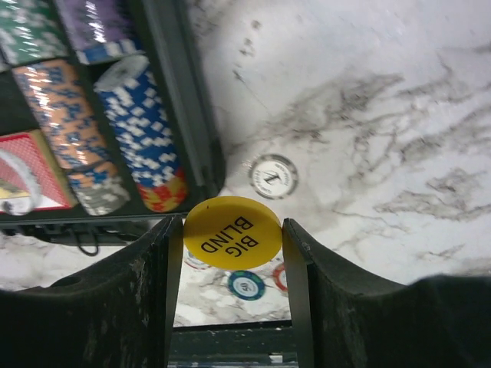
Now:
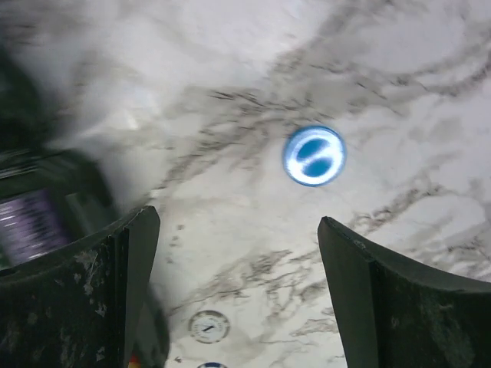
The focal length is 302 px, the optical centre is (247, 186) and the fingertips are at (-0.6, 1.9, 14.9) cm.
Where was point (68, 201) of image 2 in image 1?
out of view
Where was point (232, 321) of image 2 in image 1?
[303, 175]
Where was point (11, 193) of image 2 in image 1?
out of view
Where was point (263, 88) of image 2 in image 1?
out of view
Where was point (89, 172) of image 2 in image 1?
out of view
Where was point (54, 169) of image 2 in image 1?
out of view
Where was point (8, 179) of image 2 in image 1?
out of view
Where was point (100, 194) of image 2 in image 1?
out of view
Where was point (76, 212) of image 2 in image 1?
out of view
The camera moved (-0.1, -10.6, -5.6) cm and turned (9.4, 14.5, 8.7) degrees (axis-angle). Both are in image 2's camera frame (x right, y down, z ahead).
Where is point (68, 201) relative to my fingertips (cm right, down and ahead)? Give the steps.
Match in image 1: out of view, so can't triangulate
Estimated depth ≈ 19.7 cm
Right of the camera = (x − centre x) × depth / focal length = (68 − 247) × 19.7 / 302 = -11.7 cm
Down from the camera = (y − centre y) × depth / focal length = (201 − 186) × 19.7 / 302 = 1.0 cm
Offset = (right, down, depth) − fingertips = (-11.7, 1.0, 19.7) − (-0.6, 1.9, 14.9) = (-11.1, -0.9, 4.8) cm
Between the fingers? no
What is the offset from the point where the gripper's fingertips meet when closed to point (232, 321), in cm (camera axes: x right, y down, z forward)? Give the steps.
Match in image 1: (303, 175)
Lens distortion: small
Corrected for the turn = (303, 175) rotated by (-9.4, -14.5, -8.7) degrees = (228, 222)
Disparity in y = 222 − 321 = -99 px
Pixels from centre = 222 − 186 = 36 px
Depth = (focal length × move down − pixels from centre × move ahead) / disparity = (302 × (-10.6) − 36 × (-5.6)) / (-99) = (-3201.2 − (-201.6)) / (-99) = -2999.6 / (-99) = 30.3 cm
Right of the camera ≈ -1.5 cm
Down from the camera ≈ 13.7 cm
Offset = (right, down, depth) − fingertips = (-1.5, 13.7, 30.3) − (-0.6, 1.9, 14.9) = (-0.9, 11.8, 15.4) cm
Between the fingers? no
